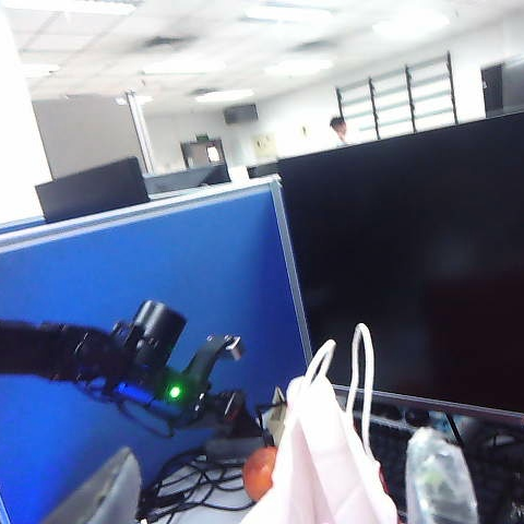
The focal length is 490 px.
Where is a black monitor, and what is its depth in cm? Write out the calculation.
Position in the image: (491, 246)
Edges: (469, 123), (469, 414)
Apparent size = 414 - 123 = 291 px
Real size ≈ 35.4 cm
Depth = focal length × real size / apparent size = 490 × 35.4 / 291 = 59.6 cm
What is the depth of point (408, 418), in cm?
82.3
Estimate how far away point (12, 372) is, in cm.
53.0
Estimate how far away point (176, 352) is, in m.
0.872
